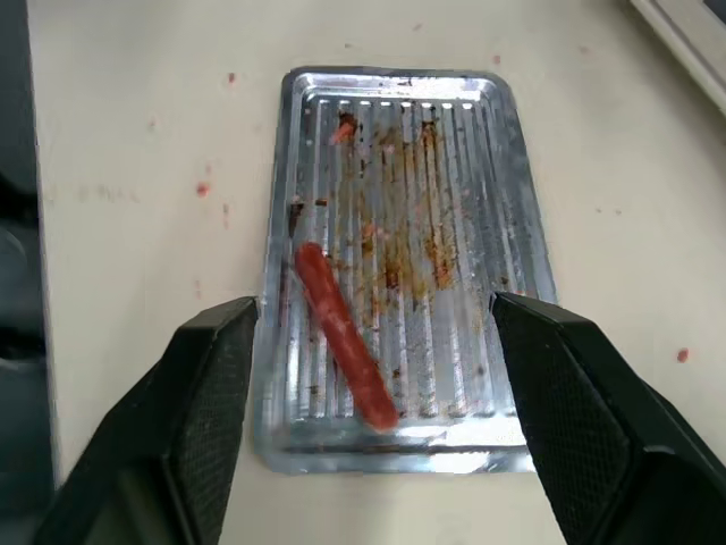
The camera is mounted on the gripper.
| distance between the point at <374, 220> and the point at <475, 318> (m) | 0.07 |
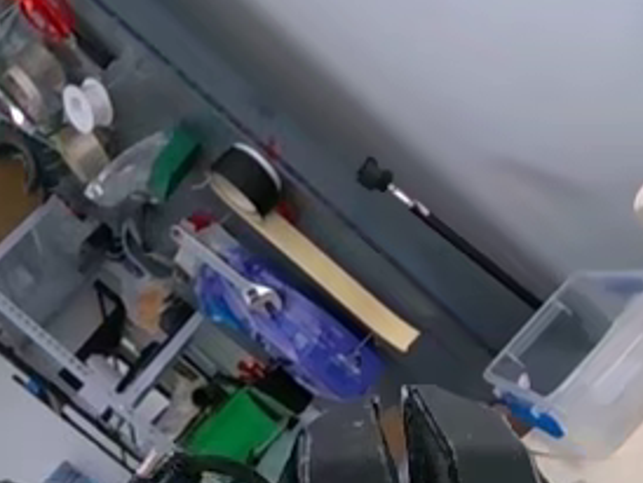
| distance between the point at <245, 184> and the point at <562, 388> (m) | 0.78 |
